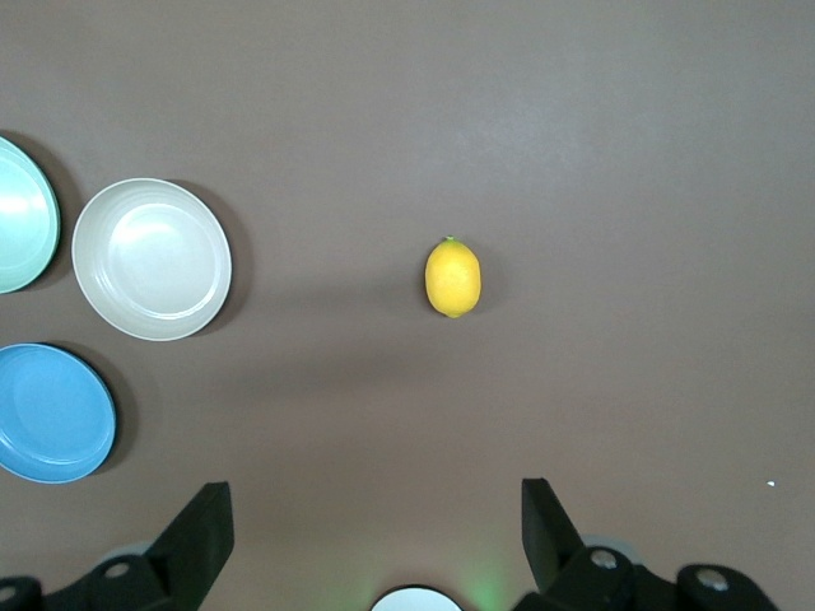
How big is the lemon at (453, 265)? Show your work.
True size ~ 9.1 cm
Edges: (453, 237), (453, 317)
Size in the image = 317 - 237 = 80 px
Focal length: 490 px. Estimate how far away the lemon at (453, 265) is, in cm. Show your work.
Distance = focal length * true size / size in the image = 490 * 9.1 / 80 = 55.7 cm
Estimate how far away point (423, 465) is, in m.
0.658
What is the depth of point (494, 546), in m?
0.678
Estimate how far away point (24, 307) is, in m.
0.642
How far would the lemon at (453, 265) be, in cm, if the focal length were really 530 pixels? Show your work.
Distance = focal length * true size / size in the image = 530 * 9.1 / 80 = 60.3 cm
